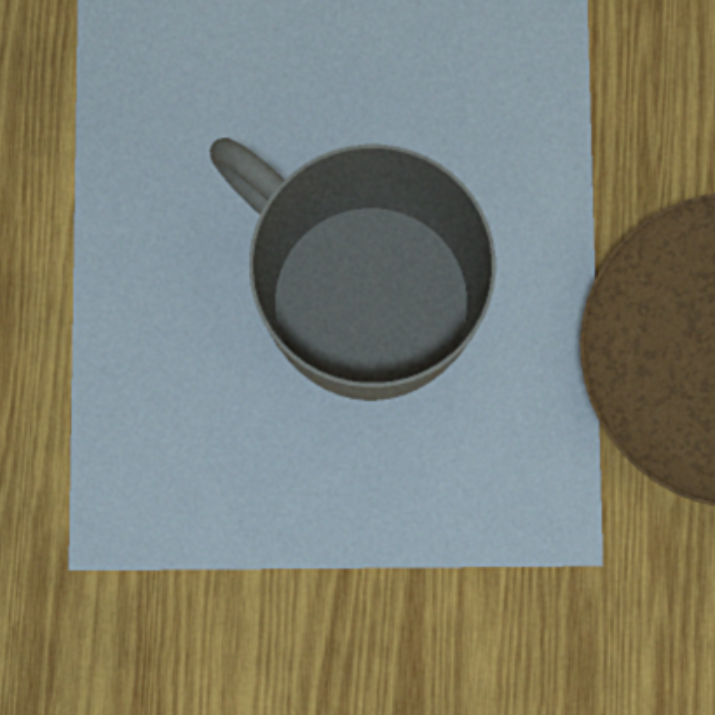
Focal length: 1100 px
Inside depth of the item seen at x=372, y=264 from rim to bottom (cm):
7
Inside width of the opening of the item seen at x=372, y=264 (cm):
8
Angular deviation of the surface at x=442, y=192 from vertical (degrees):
1
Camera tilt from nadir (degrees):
8
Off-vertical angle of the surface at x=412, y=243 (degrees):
90
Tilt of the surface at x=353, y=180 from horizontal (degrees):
88
